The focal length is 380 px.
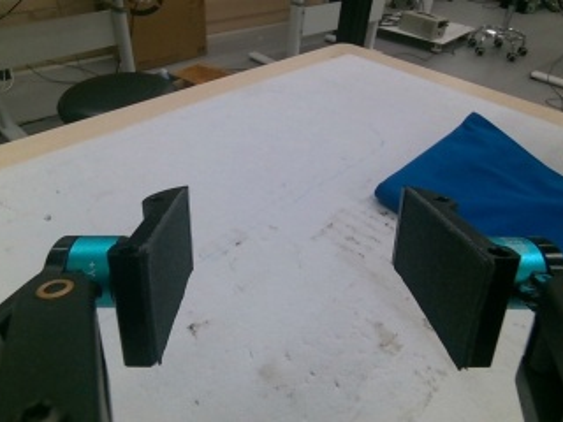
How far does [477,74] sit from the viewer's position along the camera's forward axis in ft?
7.802

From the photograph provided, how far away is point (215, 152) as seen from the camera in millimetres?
376

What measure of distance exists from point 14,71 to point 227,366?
2.430 metres

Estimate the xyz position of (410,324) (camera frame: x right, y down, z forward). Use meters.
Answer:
(0.080, 0.071, 0.243)

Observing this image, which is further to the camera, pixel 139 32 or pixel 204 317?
pixel 139 32

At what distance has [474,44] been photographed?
9.017 feet

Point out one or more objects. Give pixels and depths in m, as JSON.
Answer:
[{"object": "cloth", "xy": [521, 189], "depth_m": 0.355}]

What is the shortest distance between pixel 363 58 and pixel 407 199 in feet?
1.864

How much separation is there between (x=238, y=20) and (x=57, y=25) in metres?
1.445

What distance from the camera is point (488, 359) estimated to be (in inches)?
3.14

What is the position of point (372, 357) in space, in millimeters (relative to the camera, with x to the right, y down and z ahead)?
(52, 85, 223)

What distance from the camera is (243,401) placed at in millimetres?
197

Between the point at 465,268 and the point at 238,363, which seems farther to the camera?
the point at 238,363

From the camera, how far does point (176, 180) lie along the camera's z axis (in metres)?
0.336

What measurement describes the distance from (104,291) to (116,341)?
159 mm

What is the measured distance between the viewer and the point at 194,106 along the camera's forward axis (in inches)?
17.62

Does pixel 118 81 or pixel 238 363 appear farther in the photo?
pixel 118 81

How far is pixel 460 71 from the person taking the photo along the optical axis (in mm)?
2410
